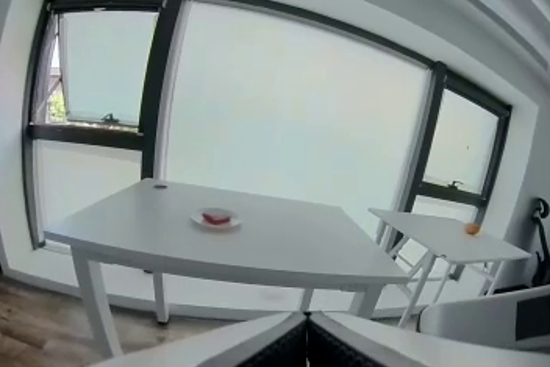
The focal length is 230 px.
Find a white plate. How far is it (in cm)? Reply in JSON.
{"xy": [197, 216], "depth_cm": 62.3}
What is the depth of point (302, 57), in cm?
119.4
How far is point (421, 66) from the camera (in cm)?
135.2
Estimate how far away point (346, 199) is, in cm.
148.8
